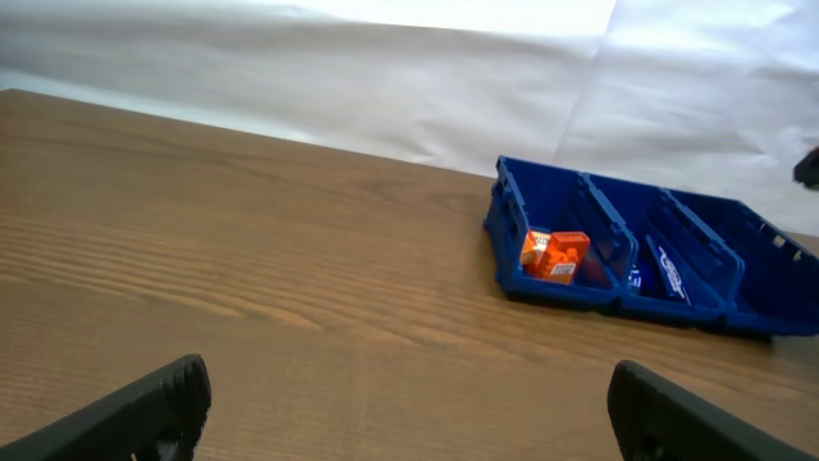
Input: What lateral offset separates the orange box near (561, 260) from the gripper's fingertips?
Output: right 13.0cm
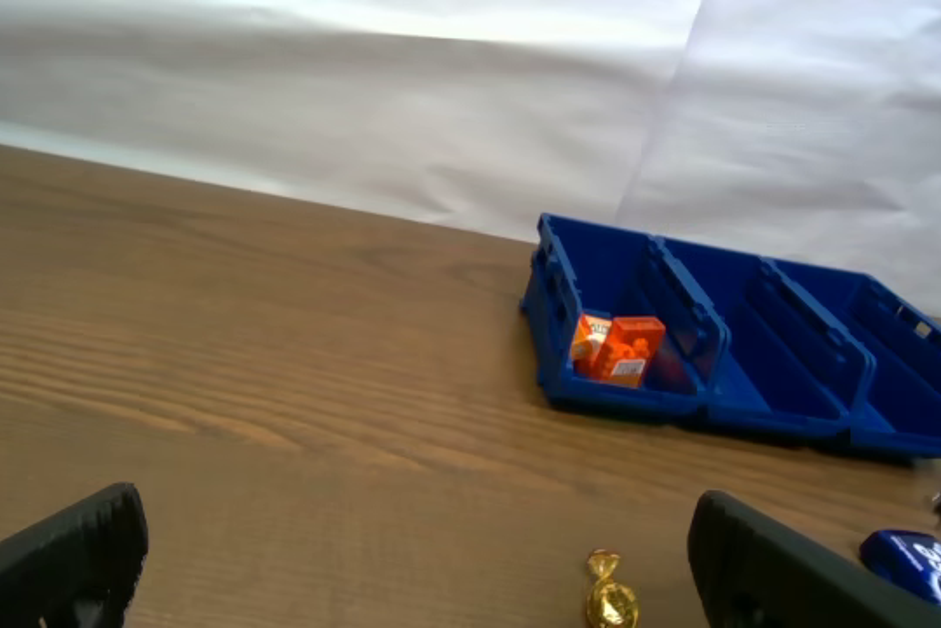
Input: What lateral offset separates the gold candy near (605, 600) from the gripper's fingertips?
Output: right 8.6cm
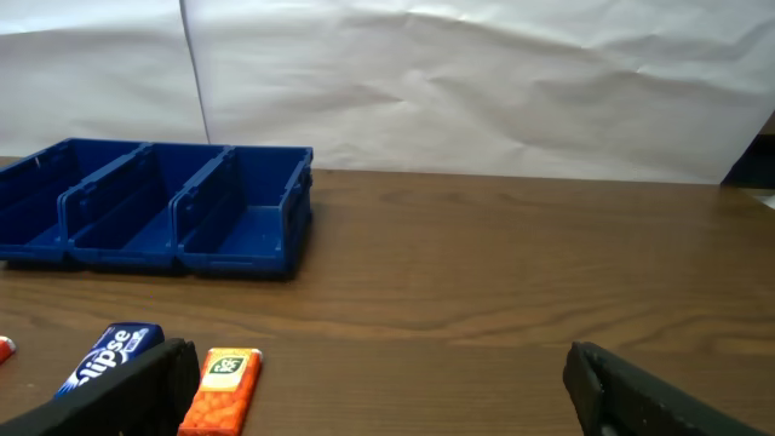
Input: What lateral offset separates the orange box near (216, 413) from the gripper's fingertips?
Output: left 10.6cm
